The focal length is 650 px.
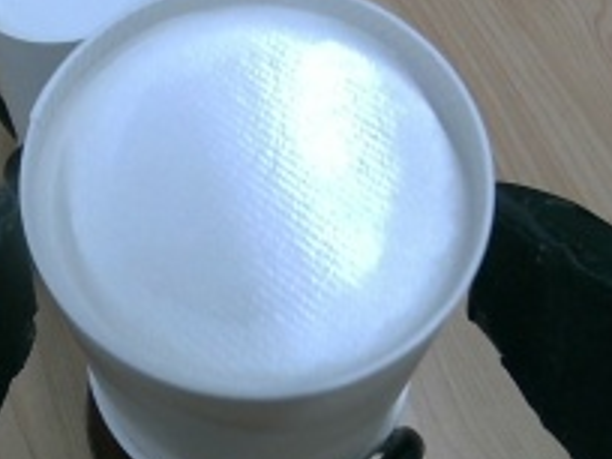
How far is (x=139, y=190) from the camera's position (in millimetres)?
84

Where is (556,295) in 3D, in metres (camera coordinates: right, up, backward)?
(0.030, -0.008, -0.086)

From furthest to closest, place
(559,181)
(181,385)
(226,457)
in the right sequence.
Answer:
(559,181) → (226,457) → (181,385)

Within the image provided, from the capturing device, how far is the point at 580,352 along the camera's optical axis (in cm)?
8.3

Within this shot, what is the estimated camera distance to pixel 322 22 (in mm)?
93

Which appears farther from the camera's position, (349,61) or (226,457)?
(226,457)

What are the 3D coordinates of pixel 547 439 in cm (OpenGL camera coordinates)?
(9.2, -8.1, -27.6)

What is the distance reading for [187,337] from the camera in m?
0.078

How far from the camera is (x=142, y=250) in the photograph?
0.081m

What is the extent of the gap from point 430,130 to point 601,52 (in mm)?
299

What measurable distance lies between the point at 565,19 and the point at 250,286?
32.8 cm

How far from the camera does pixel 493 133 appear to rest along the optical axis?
326 millimetres

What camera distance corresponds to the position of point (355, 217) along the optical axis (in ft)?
0.284

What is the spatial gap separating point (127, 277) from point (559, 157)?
28.4 cm

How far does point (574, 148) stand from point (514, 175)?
3.3 cm

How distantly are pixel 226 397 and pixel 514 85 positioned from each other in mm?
298

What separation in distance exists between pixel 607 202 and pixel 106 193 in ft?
0.934

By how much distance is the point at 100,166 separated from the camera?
0.083 meters

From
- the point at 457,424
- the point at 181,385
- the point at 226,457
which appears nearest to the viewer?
the point at 181,385

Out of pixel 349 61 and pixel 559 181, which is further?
pixel 559 181

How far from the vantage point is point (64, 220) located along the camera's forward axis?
8.0cm

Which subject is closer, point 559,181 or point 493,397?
point 493,397

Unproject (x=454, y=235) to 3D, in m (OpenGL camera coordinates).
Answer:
(0.018, -0.001, -0.087)
